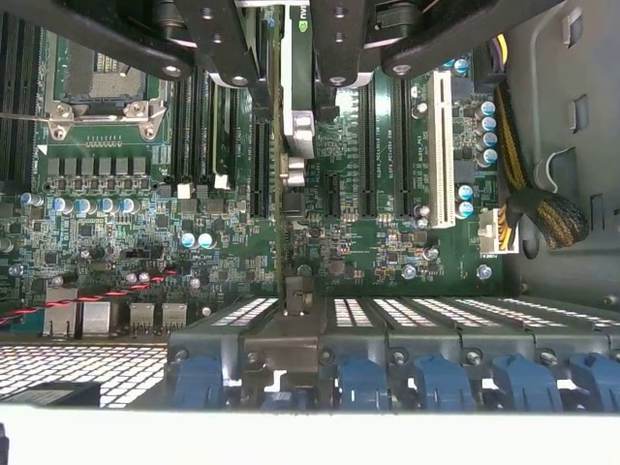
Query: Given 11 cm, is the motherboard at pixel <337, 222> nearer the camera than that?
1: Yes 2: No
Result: 2
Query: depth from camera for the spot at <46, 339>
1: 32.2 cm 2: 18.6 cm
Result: 2
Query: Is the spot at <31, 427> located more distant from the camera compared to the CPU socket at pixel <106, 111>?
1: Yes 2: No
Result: 2
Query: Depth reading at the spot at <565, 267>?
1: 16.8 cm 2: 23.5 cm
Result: 1
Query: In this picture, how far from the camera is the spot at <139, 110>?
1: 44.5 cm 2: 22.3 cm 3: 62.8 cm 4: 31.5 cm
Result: 2
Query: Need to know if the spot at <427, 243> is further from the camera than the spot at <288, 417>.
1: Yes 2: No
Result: 1
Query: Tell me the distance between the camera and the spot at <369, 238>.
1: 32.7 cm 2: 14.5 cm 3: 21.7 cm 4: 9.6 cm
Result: 3
